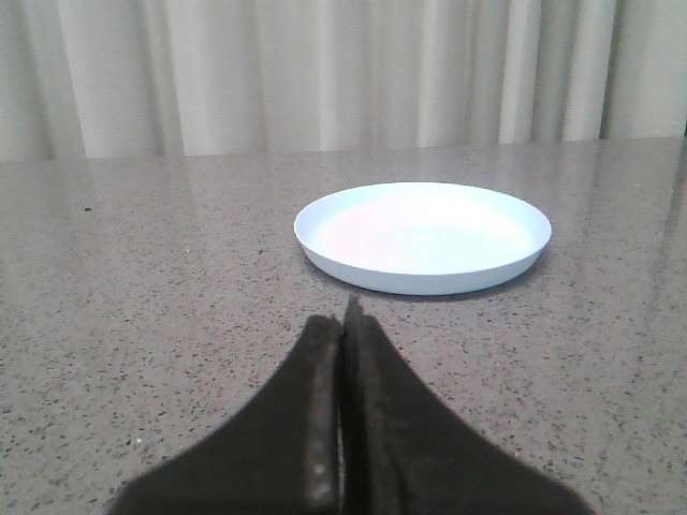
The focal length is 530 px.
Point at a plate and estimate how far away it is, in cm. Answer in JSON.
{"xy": [424, 237], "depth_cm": 41.3}
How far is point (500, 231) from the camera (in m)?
0.41
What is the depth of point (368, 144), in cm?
70.5
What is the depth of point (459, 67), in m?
0.67
